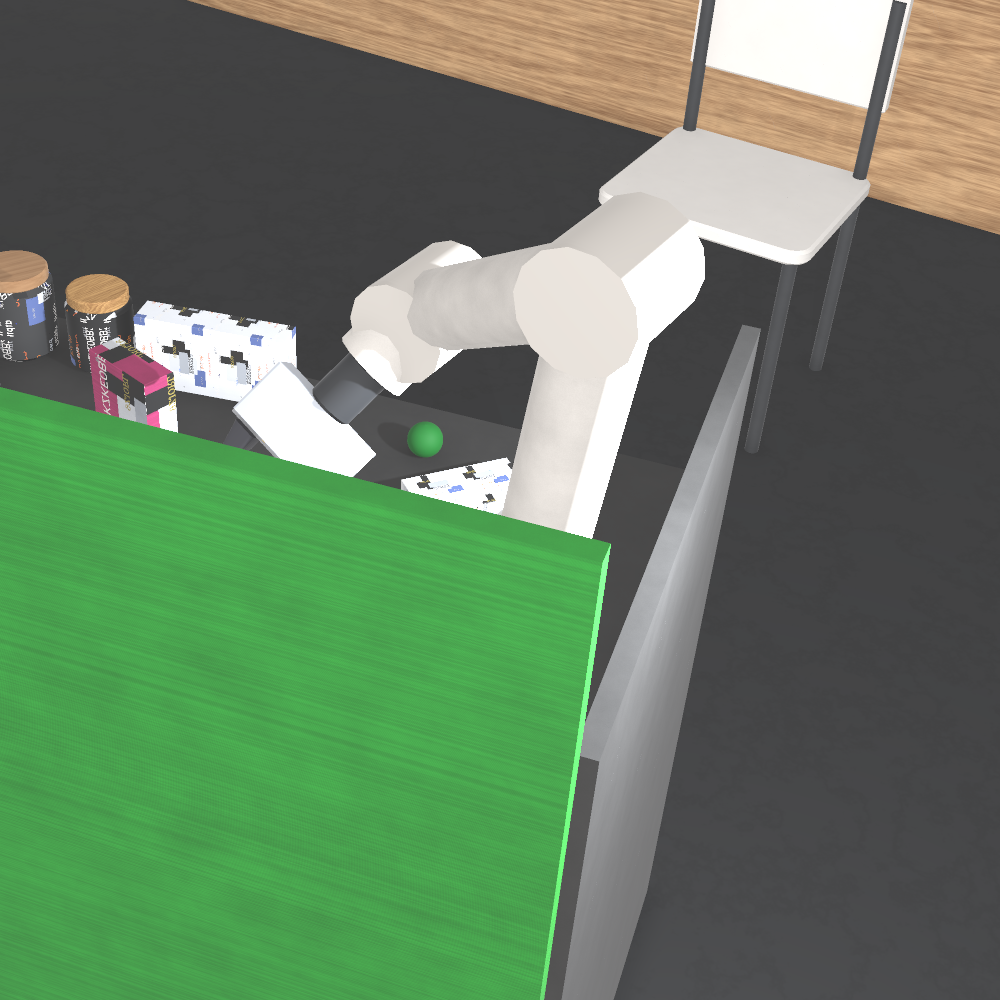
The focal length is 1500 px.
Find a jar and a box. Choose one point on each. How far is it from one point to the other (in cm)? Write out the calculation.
Jar: at (97, 315), depth ≈ 172.4 cm
Box: at (212, 348), depth ≈ 171.2 cm
Gap across the image ≈ 14.0 cm
Depth gap = 172.4 - 171.2 = 1.2 cm
Distance = √(gap across the image² + depth gap²) = √(14.0² + 1.2²) = 14.1 cm
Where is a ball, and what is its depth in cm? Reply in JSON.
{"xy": [425, 439], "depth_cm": 166.0}
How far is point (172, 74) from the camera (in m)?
4.388
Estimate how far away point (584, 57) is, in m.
4.266
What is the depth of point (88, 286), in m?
1.743
